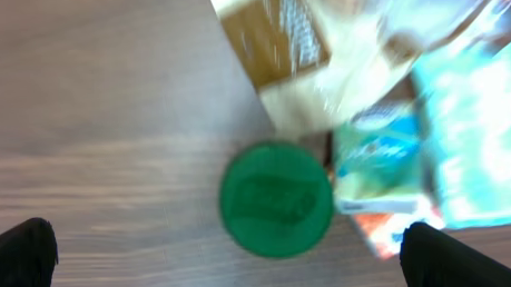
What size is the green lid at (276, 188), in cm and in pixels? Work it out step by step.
Physical size ≈ 6.6 cm
Opposite edges: (276, 142), (276, 257)
Size in pixels = 257 − 142 = 115 px
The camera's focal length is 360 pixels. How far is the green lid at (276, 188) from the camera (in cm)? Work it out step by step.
Depth = focal length × physical size / size in pixels = 360 × 6.6 / 115 = 20.7 cm
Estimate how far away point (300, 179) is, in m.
0.202
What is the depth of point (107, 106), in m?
0.297
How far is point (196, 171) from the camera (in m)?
0.293
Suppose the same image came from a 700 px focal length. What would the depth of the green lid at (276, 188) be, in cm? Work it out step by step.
Depth = focal length × physical size / size in pixels = 700 × 6.6 / 115 = 40.2 cm
